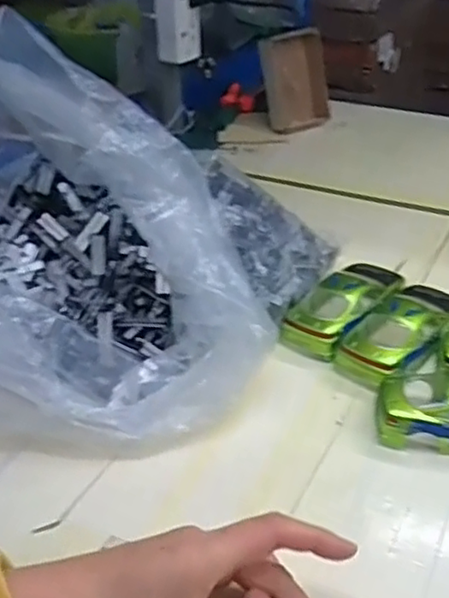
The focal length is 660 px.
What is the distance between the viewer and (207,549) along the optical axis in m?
0.28

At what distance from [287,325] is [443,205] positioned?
0.30 meters

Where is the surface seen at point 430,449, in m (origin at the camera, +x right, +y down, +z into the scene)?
(0.129, 0.094, 0.406)

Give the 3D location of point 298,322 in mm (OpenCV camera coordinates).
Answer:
(55, 18, 488)

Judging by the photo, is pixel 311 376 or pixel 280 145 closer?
pixel 311 376

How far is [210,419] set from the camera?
16.08 inches

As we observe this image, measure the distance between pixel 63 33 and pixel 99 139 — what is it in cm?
59.8

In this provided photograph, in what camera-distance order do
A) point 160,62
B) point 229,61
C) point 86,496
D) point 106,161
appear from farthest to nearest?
point 229,61
point 160,62
point 106,161
point 86,496

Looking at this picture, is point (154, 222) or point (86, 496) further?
point (154, 222)

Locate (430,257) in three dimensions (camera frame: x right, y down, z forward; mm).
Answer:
(191, -39, 605)

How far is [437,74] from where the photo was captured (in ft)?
7.57

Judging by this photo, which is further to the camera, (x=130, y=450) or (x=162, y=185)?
(x=162, y=185)

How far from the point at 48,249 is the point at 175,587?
1.003 ft

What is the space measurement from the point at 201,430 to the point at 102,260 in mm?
182

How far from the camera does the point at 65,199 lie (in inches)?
21.29

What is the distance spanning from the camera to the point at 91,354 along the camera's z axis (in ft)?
1.52

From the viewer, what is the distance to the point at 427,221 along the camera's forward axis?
65.0 cm

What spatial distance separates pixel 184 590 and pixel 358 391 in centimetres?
22.1

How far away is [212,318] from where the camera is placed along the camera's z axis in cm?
44.1

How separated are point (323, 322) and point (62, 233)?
21.2 centimetres

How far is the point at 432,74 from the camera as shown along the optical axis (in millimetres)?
2305

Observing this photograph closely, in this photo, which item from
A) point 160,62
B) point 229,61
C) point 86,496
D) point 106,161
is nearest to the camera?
point 86,496

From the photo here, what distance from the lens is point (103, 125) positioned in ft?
1.41
